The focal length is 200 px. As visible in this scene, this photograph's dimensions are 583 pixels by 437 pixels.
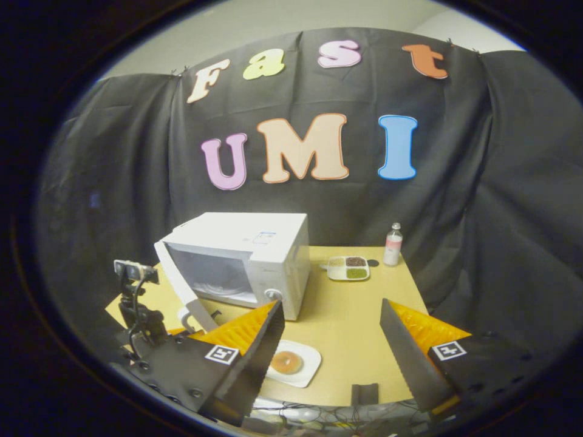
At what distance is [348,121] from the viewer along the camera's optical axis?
0.659 m

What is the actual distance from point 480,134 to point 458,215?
47.2cm

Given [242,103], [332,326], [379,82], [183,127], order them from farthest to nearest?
[183,127], [242,103], [379,82], [332,326]

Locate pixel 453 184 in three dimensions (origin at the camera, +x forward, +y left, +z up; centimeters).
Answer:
(62.5, -70.1, 18.4)

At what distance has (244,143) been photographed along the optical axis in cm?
82.8

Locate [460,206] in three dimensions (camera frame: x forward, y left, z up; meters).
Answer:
(0.637, -0.756, 0.070)

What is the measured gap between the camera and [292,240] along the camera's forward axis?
0.489m

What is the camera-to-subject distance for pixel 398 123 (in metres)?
0.595

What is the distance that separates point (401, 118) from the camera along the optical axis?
584 millimetres

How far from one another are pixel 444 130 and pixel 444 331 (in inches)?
34.47

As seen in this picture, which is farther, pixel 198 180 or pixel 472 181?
pixel 198 180

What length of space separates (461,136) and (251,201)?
40.23 inches

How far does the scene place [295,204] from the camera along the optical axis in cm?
85.4

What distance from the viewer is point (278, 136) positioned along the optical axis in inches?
29.63

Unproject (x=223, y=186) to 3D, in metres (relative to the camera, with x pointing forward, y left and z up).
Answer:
(0.957, 0.361, 0.185)

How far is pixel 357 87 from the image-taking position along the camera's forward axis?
0.588 metres

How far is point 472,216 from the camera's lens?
599 mm

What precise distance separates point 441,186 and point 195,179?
126.5 centimetres

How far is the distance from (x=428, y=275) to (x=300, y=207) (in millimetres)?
779

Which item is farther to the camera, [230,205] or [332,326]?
[230,205]

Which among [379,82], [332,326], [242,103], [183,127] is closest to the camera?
[332,326]

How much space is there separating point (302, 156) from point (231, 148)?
1.219ft

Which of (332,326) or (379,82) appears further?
(379,82)
